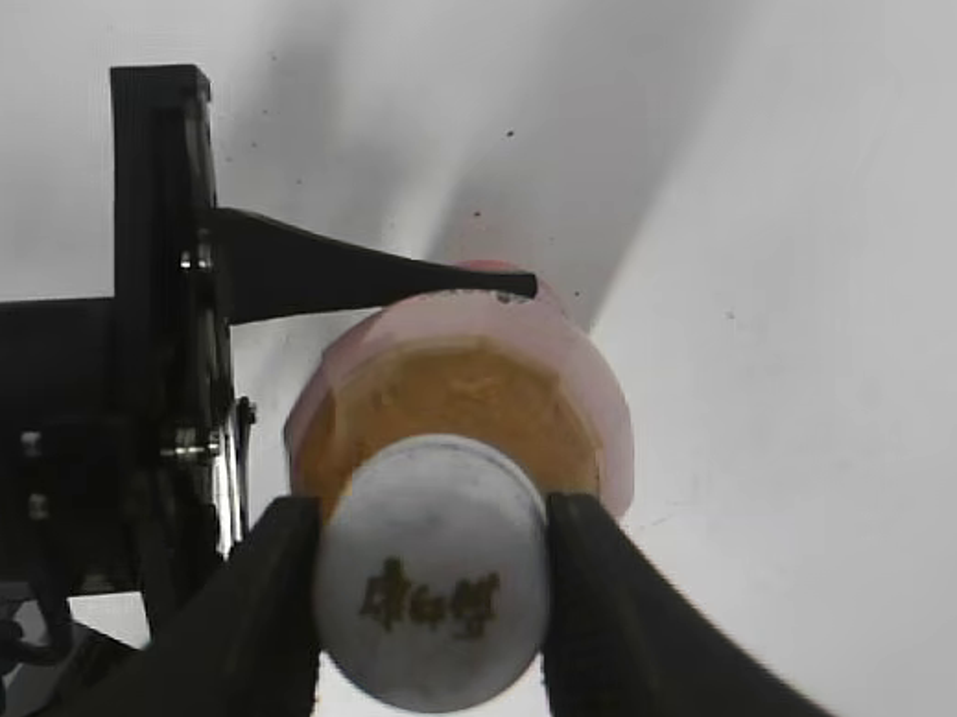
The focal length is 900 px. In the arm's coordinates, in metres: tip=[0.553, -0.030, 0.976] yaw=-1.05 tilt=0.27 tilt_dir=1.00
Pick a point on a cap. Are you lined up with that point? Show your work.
Cap: pixel (432, 598)
Where the gripper would land: (436, 563)
Gap right in the image ≈ 0.001 m
Gap up in the image ≈ 0.004 m
Image right, in the arm's axes = (cos(yaw), sin(yaw)) = (cos(-1.05), sin(-1.05)) = (0.498, -0.867)
Image up, in the arm's axes = (-sin(yaw), cos(yaw)) = (0.867, 0.498)
Move = gap right × image right + gap up × image up = 0.001 × (0.498, -0.867) + 0.004 × (0.867, 0.498) = (0.004, 0.001) m
Target = tip + move = (0.553, -0.030) + (0.004, 0.001) = (0.557, -0.029) m
Length of the move = √(0.004² + 0.001²) = 0.004 m
Lined up (within 0.02 m)? 0.004 < 0.02, so yes
